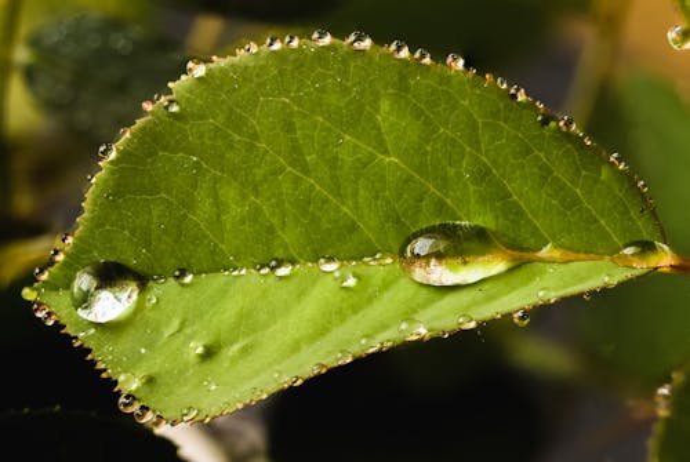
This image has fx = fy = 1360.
How far into the scene is the green leaf at (309, 206), counting from the camera? Give it in centimeters.
I'd say 7.9cm.
How far from the camera would you say the small water bead at (454, 254) is? Give it in centimeters.
I'd say 7.7cm.
